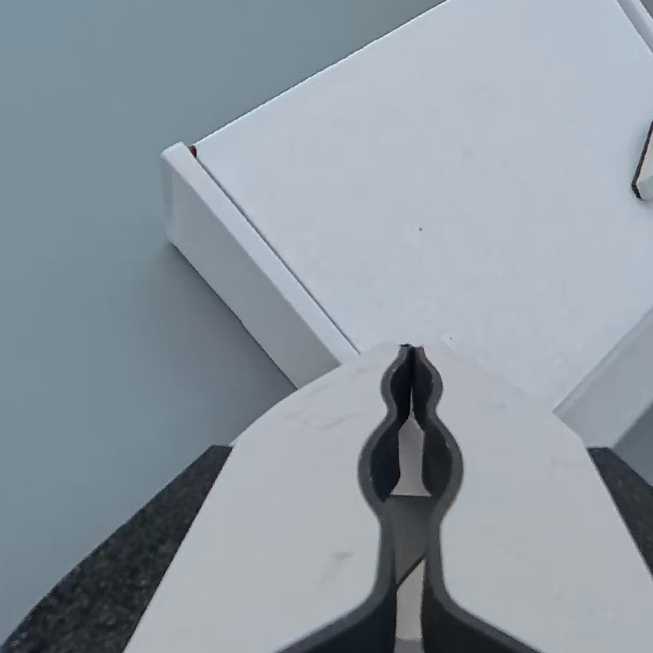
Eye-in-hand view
How much depth separates point (440,257) from point (103,210), in mm?
Answer:
~37 mm
Find the distance between point (645,318) and the camera. Measure in mm.
Answer:
~171 mm
Can you tell how far point (117,198) is from the camera, in mm?
Answer:
~194 mm
Let me check the distance from point (616,622) to point (412,111). Measure in mm.
Answer:
~136 mm
Please compare point (616,622) and point (412,111) and say which is nearer to the camera.
Answer:
Point (616,622)
Determine the distance from point (440,257) to point (103,210). Measure in mm.
Answer:
~100 mm
distance camera point (587,142)
Measure in mm.
Answer:
~178 mm
